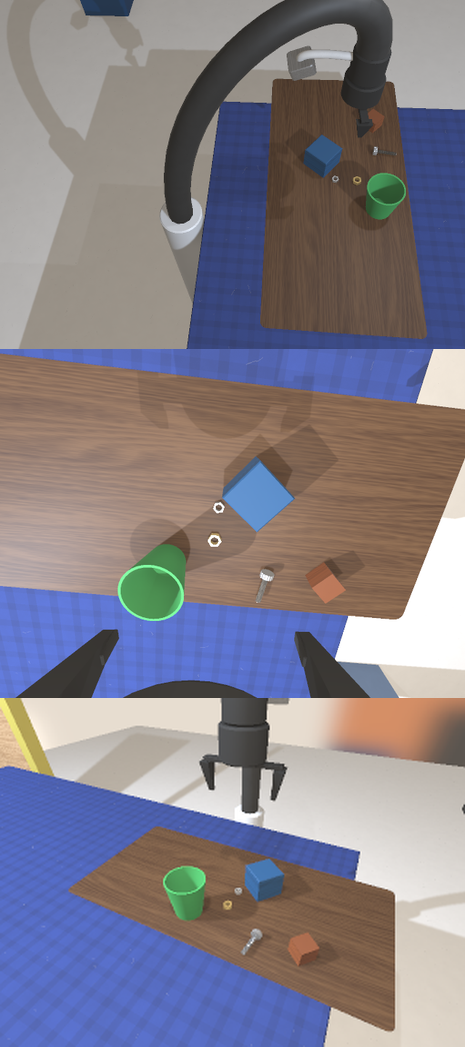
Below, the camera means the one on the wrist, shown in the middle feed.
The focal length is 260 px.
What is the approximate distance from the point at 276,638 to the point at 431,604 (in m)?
1.406

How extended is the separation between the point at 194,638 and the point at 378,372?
0.435 meters

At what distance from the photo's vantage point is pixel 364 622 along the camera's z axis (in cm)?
140.7

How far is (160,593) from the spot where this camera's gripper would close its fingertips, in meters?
0.221

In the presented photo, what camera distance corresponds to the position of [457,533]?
123.5 centimetres

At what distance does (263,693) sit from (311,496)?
358mm

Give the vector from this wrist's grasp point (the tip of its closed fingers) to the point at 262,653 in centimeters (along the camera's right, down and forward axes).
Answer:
(6.2, 15.6, 28.6)

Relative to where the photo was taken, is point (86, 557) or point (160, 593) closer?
point (160, 593)

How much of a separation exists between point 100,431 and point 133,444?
0.040m

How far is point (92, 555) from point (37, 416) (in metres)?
0.184

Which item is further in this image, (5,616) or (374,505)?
(5,616)

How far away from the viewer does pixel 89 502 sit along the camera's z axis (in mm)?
334

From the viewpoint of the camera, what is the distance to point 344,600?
386 millimetres

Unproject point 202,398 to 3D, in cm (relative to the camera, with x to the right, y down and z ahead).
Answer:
(-3.4, -14.3, 29.4)

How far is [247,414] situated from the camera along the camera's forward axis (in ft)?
0.983

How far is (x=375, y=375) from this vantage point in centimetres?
28.7

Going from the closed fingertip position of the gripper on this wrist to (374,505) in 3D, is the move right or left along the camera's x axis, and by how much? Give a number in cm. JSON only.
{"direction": "right", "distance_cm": 20.1}

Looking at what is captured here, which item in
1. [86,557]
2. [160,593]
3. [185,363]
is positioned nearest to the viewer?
[185,363]

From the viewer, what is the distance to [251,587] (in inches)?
14.89

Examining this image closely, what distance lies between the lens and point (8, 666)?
0.427 meters

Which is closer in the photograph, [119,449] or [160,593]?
[119,449]

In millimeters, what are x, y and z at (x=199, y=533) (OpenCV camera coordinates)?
(-46, 13, 349)

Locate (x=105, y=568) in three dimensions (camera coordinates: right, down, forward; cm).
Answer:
(-18.2, 6.4, 36.6)

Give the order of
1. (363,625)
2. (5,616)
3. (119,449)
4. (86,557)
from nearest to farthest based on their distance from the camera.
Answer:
(119,449) < (86,557) < (5,616) < (363,625)

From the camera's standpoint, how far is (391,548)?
0.358 metres

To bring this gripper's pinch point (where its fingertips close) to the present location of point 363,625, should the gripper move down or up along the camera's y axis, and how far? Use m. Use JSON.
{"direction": "down", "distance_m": 0.507}

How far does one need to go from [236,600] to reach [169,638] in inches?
5.05
